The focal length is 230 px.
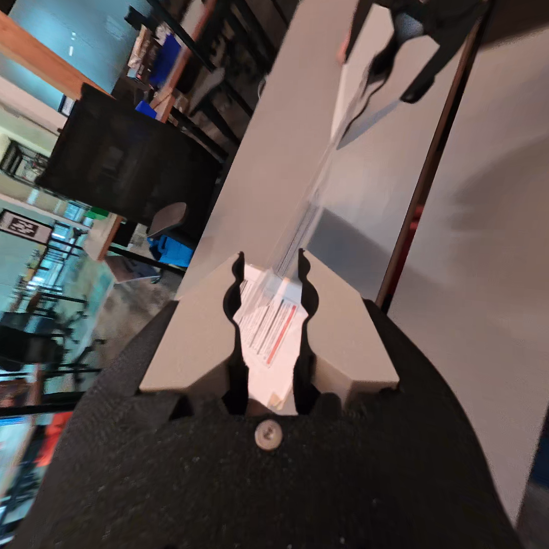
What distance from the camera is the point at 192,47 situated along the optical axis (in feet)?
4.702

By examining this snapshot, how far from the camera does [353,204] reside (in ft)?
1.375

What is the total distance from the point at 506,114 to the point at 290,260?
14.47 inches

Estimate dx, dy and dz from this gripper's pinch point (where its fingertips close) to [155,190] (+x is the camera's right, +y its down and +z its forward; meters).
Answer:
(-0.480, -0.328, 0.780)

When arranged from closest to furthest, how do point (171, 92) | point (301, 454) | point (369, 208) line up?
point (301, 454) < point (369, 208) < point (171, 92)

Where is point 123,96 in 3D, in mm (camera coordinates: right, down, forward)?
(-1982, -2330, 3015)

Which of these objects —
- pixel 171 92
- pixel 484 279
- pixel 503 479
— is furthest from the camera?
pixel 171 92

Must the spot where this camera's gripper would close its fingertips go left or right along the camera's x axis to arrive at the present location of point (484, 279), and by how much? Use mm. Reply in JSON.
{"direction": "right", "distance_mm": 248}

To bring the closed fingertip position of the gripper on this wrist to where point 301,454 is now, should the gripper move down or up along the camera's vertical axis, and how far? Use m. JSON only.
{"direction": "down", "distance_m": 0.051}

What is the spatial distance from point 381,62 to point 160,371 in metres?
0.320

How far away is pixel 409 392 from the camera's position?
0.203ft

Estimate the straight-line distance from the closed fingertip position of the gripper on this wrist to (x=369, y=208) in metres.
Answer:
0.309

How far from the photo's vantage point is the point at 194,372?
6.6cm

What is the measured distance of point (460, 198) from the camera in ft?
1.030

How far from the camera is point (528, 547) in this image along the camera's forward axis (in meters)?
0.590

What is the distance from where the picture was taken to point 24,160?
465.2cm

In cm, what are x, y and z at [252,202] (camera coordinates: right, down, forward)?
(-6.0, -19.4, 62.3)

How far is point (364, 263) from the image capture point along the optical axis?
371 millimetres

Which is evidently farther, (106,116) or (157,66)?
(157,66)

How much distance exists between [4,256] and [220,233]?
11.719 feet

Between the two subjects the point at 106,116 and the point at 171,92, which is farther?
the point at 171,92

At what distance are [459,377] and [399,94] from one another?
29.7 cm

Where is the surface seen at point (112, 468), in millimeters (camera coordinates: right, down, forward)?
(-32, 38, 45)

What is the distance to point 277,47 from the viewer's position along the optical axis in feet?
7.613

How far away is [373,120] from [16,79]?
4.122m

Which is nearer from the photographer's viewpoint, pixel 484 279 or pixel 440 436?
pixel 440 436

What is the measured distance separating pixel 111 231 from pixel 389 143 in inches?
63.45
